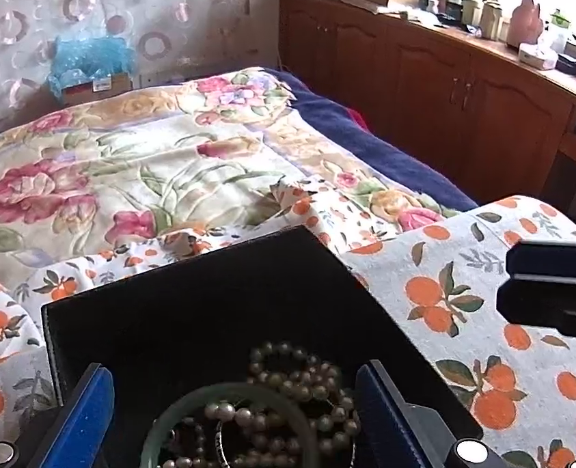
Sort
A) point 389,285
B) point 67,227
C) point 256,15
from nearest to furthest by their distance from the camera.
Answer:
point 389,285
point 67,227
point 256,15

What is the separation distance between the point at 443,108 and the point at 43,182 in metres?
1.28

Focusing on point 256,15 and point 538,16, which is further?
point 256,15

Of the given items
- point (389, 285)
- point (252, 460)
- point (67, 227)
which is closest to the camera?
point (252, 460)

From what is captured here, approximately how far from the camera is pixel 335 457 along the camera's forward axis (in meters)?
0.16

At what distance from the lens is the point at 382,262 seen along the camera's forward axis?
10.63 inches

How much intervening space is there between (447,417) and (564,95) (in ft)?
4.01

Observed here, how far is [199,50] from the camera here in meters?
1.84

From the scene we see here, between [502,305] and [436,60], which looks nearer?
[502,305]

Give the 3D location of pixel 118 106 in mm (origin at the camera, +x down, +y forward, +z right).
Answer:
(-376, 1104, -477)

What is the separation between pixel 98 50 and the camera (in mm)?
1573

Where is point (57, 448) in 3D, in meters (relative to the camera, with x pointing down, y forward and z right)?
(0.044, 0.069, -0.047)

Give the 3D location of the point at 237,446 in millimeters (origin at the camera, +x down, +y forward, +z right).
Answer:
(88, 158, -19)

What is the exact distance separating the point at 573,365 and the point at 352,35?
5.561 ft

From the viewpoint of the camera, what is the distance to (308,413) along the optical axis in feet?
0.56

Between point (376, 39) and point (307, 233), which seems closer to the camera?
point (307, 233)

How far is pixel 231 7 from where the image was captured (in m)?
1.79

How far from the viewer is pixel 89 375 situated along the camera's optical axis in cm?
9.9

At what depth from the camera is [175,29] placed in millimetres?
1726

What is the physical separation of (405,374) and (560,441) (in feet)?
0.40

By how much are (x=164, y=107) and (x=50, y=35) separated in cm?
89.2

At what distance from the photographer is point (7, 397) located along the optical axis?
0.546 feet

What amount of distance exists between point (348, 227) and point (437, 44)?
37.45 inches
